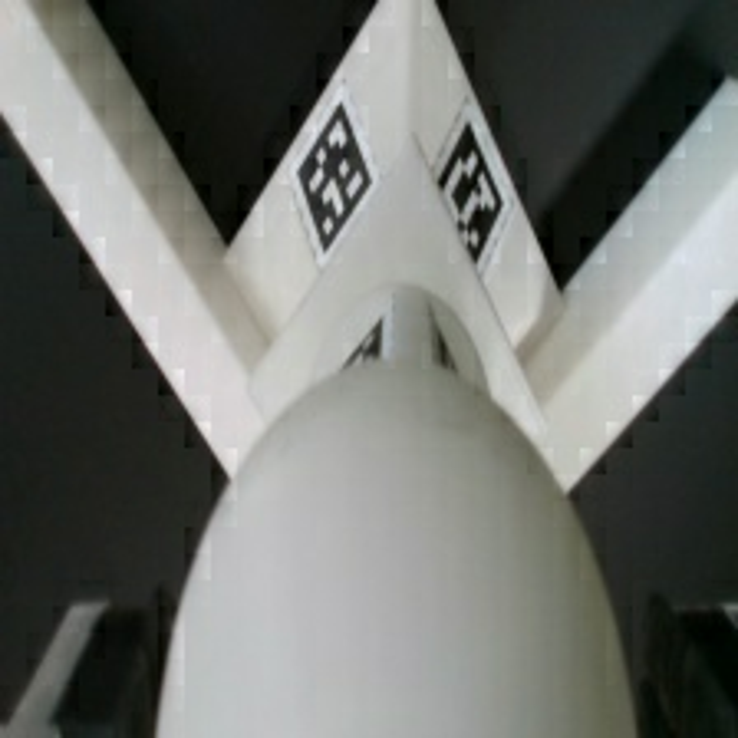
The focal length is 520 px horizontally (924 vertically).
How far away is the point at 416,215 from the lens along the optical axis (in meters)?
0.12

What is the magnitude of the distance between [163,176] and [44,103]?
0.111ft

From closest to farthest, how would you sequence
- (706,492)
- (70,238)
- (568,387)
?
(568,387) < (70,238) < (706,492)

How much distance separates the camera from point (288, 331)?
130mm

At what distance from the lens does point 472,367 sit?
0.10 m

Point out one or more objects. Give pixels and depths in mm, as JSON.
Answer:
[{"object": "bulb", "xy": [403, 528], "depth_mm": 56}]

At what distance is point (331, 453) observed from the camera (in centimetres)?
6.1

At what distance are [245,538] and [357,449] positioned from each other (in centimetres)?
1.4

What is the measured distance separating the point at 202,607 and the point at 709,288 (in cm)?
15.6

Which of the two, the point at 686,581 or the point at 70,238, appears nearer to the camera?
the point at 70,238

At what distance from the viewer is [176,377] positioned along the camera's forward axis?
16.7cm

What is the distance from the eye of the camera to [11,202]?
18.6 centimetres

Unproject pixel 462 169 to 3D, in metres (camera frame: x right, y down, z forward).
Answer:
(0.028, -0.034, 0.164)

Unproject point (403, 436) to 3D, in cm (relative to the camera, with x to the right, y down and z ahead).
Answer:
(0.3, 0.5, 6.1)

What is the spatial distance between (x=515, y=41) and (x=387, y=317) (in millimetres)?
109

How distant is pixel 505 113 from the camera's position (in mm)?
176

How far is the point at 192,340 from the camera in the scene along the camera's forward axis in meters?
0.16

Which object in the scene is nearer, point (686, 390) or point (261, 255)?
point (261, 255)
